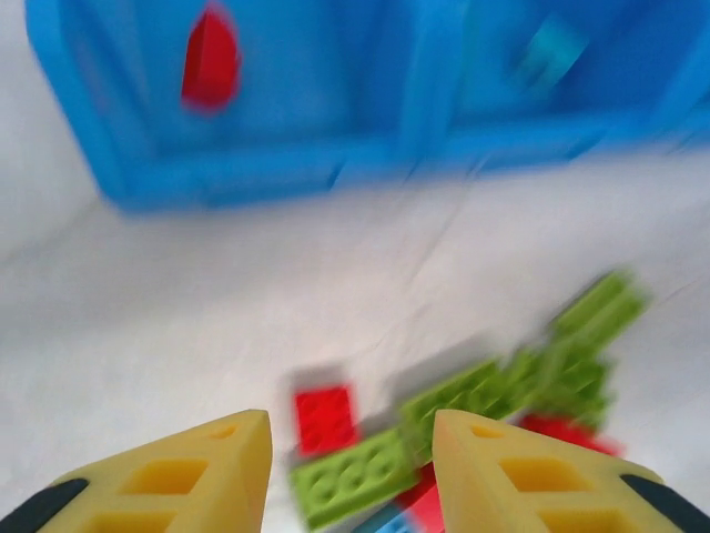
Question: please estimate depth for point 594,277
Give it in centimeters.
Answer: Approximately 28.9 cm.

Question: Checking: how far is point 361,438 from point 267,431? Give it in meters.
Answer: Approximately 0.167 m.

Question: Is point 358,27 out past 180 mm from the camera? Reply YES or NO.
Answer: YES.

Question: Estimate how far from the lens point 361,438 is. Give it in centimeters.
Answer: Approximately 24.3 cm.

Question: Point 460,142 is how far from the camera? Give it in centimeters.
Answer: Approximately 22.9 cm.

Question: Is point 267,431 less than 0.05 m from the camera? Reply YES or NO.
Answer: NO.

